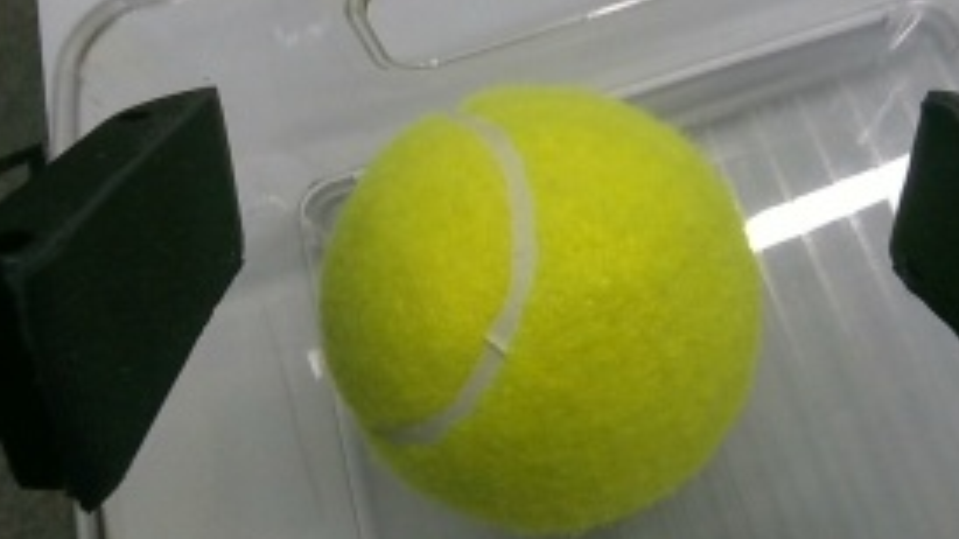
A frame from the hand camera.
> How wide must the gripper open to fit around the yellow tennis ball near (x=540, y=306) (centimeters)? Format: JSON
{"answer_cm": 5.7}
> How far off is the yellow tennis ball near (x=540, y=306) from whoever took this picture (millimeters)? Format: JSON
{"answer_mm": 88}
